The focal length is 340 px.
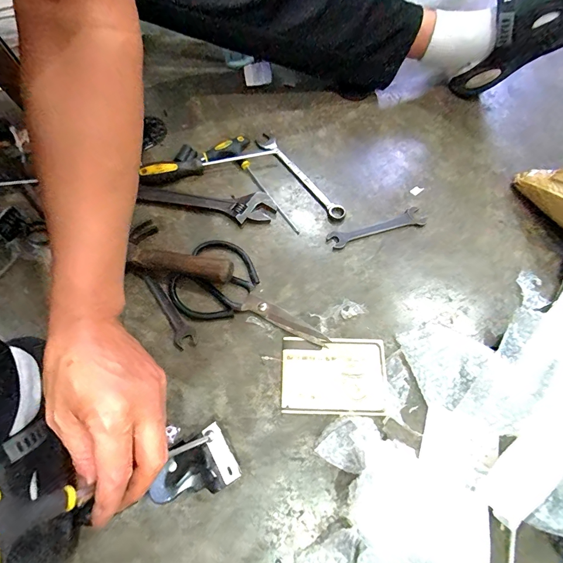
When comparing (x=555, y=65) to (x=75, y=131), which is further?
(x=555, y=65)

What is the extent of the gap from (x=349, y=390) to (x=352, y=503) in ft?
0.383

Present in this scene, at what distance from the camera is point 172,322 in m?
0.451

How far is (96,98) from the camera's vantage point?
0.256m

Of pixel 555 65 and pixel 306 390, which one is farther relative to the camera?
pixel 555 65

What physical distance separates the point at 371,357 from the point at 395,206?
0.814 ft

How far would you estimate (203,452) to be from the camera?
1.197ft

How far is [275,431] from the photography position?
1.315ft

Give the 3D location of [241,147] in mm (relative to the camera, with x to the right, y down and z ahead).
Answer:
(-68, -225, 575)

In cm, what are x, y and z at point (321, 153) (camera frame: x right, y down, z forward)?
(6.9, -22.1, 58.6)

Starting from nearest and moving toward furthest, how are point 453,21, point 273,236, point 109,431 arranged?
point 109,431, point 273,236, point 453,21

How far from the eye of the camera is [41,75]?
0.813ft

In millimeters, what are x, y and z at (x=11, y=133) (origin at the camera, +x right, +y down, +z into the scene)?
(-457, -251, 578)

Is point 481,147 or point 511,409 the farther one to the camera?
point 481,147

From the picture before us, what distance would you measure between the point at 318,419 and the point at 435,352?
171 mm

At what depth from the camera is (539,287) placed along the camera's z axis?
479 mm

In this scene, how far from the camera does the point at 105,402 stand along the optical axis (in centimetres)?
23.5

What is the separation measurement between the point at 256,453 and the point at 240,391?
71 mm

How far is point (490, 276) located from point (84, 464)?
1.749 ft

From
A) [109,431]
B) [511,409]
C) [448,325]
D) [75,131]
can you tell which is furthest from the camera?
[448,325]

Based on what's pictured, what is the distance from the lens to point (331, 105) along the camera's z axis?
2.093ft

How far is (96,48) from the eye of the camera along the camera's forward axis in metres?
0.242

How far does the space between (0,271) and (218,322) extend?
326 mm
